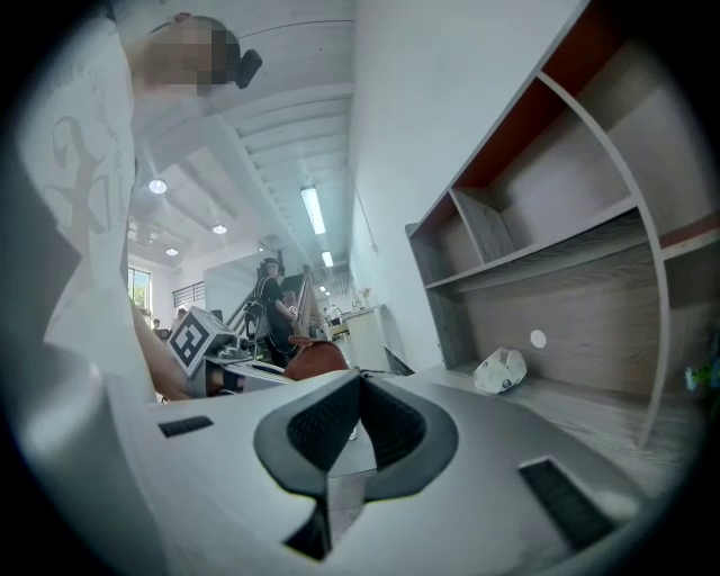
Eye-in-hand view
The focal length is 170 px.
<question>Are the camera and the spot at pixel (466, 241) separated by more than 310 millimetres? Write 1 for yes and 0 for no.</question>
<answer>1</answer>
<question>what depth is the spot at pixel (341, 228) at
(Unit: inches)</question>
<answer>Around 140.3 inches</answer>
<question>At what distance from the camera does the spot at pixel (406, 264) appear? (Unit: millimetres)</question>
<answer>Around 1193 millimetres</answer>
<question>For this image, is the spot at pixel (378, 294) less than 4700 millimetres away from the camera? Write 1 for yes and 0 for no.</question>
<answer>1</answer>
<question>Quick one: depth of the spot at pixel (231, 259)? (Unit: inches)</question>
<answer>Around 119.8 inches</answer>
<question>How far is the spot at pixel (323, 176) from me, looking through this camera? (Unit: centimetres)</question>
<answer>Around 224.6 centimetres</answer>
